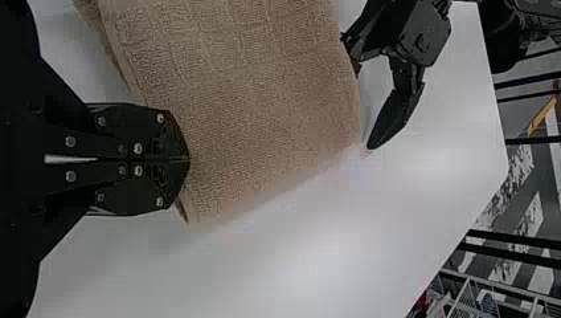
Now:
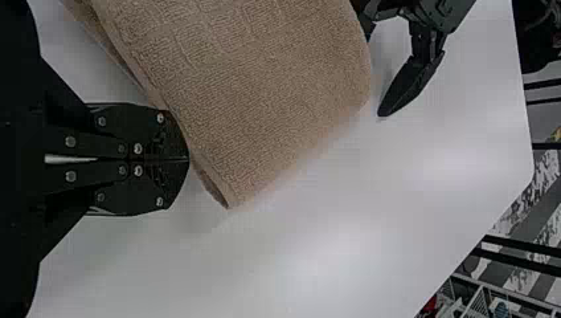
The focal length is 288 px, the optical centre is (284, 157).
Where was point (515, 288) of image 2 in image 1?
[499, 279]
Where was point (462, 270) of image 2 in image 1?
[449, 265]
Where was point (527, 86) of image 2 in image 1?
[499, 86]
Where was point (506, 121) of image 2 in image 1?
[480, 121]
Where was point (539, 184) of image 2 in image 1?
[515, 177]
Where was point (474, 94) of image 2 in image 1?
[450, 98]
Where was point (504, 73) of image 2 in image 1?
[476, 77]
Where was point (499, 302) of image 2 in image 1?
[485, 294]
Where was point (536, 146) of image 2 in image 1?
[510, 142]
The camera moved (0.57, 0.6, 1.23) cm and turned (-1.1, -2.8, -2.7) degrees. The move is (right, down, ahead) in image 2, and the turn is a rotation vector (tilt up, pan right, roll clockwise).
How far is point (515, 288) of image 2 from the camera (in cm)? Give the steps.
Same point in image 1: (499, 279)
Lens distortion: small
Corrected for the turn = (499, 279) rotated by (1.1, 2.8, 2.7) degrees = (514, 288)
Parallax in x = 514 - 515 = -1 px, too small to triangulate
Depth by eye: about 251.9 cm
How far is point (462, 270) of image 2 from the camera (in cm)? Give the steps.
Same point in image 1: (449, 265)
Lens distortion: small
Corrected for the turn = (449, 265) rotated by (1.1, 2.8, 2.7) degrees = (462, 270)
Parallax in x = 462 - 462 = 0 px, too small to triangulate
Depth by eye: about 198.3 cm
